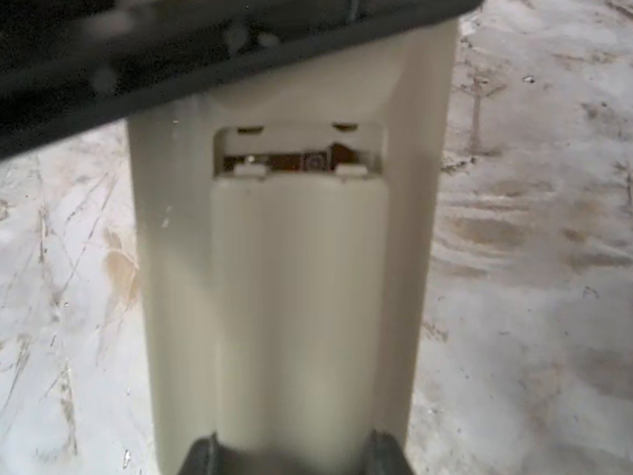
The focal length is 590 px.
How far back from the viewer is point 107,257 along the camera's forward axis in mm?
278

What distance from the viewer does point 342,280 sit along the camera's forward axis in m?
0.08

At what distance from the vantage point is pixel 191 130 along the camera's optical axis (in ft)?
0.24

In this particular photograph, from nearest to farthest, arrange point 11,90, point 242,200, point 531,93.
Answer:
point 11,90 < point 242,200 < point 531,93

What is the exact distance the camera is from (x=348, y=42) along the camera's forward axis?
6.6cm

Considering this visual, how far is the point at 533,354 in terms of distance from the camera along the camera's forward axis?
0.19 m

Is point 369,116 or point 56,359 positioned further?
point 56,359

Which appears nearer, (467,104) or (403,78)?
(403,78)

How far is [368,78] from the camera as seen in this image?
0.239 feet

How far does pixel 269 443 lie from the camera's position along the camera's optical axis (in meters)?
0.09

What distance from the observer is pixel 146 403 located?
0.786 feet

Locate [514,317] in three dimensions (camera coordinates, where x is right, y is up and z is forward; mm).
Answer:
(63, -22, 196)

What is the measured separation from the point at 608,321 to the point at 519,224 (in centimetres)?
3.9

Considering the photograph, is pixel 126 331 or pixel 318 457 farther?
pixel 126 331

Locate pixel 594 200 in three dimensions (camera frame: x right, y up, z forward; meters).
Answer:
(0.092, 0.013, 0.199)

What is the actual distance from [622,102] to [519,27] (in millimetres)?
51

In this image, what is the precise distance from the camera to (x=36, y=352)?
27.4cm

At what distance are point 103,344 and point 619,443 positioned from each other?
19.4 centimetres

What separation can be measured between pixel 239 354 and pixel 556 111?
17.2cm

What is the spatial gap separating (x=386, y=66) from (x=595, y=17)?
0.19 meters

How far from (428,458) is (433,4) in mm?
154

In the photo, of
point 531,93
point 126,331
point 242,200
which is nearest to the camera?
point 242,200

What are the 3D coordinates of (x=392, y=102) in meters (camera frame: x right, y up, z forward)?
(0.010, 0.017, 0.075)
